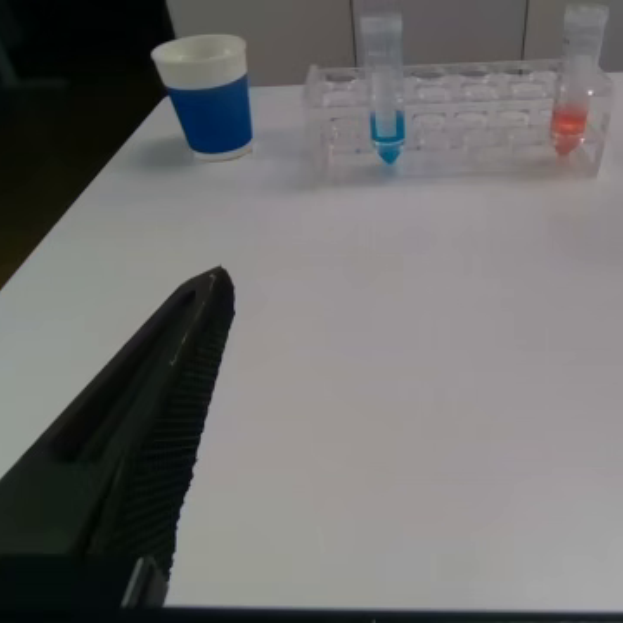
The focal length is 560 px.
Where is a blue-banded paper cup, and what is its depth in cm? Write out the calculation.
Location: (201, 61)
Edges: (197, 37), (207, 159)
Apparent size = √((207 − 197)² + (159 − 37)²) = 122 px
True size ≈ 10.5 cm
Distance from the camera = focal length × true size ÷ apparent size = 560 × 10.5 ÷ 122 = 48.2 cm
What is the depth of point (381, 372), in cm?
30.6
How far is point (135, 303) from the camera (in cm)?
36.0
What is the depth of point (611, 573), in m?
0.220
